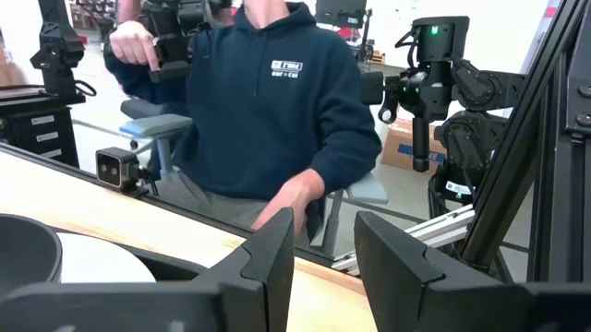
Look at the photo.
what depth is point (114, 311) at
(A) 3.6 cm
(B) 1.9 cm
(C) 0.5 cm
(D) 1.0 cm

A

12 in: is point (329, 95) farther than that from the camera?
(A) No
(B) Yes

B

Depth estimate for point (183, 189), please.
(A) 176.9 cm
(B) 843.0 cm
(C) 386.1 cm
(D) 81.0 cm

D

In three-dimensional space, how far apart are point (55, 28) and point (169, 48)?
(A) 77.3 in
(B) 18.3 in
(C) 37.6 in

B

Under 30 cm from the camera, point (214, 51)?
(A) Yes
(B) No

B

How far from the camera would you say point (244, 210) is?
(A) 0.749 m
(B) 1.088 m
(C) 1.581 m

A

